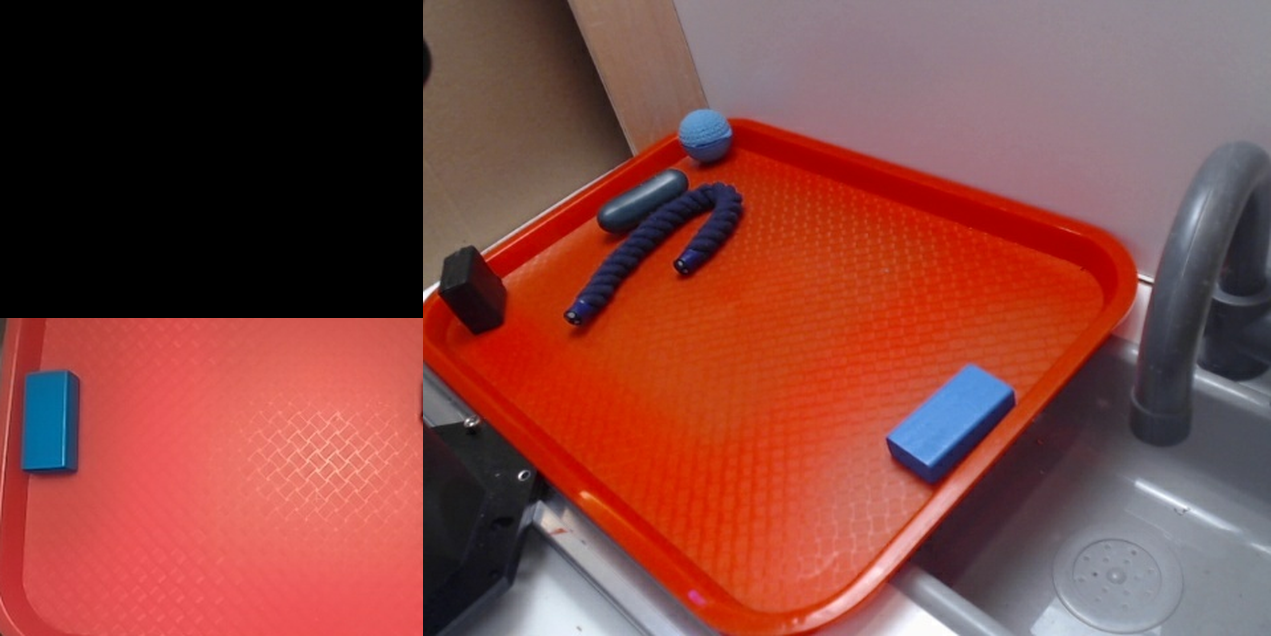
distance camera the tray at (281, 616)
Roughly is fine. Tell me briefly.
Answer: Close to 0.27 m.
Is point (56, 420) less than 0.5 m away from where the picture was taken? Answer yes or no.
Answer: Yes
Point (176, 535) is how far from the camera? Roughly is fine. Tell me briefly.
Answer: Somewhere near 0.29 m.
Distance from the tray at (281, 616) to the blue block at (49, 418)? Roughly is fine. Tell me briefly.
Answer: Close to 0.18 m.
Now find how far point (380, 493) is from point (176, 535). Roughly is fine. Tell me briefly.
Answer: The distance is about 0.13 m.
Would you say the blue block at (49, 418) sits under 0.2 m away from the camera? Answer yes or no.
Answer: No
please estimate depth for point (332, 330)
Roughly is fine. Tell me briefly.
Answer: It's 0.31 m away.
